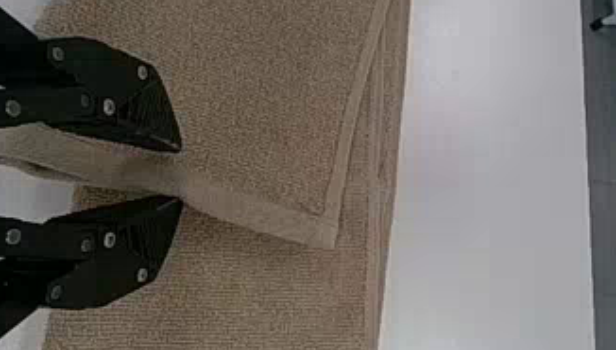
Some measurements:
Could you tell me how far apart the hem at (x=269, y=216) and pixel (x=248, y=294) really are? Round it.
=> 4 centimeters or so.
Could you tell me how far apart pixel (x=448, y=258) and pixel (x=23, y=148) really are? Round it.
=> 24 centimeters or so.
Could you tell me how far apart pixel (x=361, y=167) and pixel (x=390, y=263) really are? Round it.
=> 6 centimeters or so.
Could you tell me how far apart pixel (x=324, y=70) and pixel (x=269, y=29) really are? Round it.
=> 4 centimeters or so.
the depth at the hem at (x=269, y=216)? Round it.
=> It's about 22 centimeters away.
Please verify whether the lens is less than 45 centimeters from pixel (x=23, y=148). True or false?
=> true
